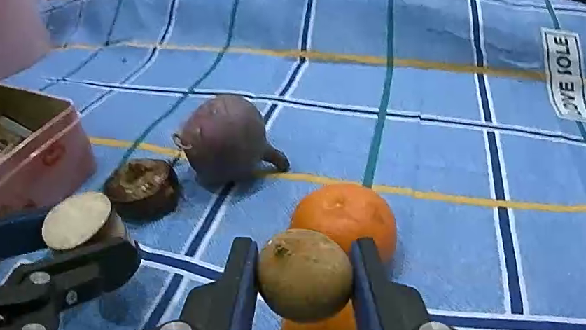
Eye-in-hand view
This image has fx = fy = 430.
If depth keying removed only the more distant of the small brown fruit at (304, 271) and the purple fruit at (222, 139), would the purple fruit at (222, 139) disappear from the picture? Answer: yes
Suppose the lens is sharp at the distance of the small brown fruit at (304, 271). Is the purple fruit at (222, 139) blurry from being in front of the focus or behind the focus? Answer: behind the focus
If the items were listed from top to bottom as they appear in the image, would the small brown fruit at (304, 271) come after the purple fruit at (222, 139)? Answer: yes
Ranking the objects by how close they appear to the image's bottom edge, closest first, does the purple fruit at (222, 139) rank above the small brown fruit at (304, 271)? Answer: no
